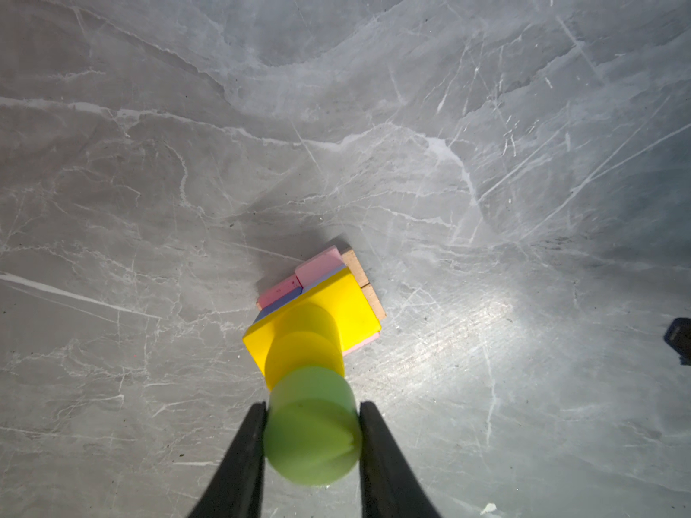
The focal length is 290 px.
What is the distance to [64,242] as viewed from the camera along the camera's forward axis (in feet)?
0.626

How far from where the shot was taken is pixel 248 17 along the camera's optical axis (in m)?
0.180

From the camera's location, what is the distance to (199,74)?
0.182 metres

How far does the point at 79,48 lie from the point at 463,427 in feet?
1.221

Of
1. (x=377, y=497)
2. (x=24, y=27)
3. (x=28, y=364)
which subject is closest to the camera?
(x=377, y=497)

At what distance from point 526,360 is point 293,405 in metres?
0.210

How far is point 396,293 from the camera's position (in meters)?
0.215

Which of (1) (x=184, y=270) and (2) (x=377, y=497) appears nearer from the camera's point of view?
(2) (x=377, y=497)

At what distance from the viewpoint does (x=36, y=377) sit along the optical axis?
0.204 m

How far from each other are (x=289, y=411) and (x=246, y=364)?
15.1 cm

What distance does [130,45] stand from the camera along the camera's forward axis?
0.576 ft

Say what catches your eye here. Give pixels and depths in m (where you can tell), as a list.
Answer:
- lime-green cylinder (313, 440): 0.082 m
- blue cube (283, 302)
- yellow cylinder (305, 341): 0.106 m
- yellow brick (356, 304): 0.136 m

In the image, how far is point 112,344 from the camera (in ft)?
0.672

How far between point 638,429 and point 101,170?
1.409 ft

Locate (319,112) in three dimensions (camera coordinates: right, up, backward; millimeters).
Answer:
(-18, 92, -192)

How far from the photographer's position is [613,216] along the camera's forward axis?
217mm

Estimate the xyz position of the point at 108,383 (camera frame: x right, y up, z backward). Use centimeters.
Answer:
(-18.6, -9.2, -20.9)

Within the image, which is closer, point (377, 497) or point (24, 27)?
point (377, 497)
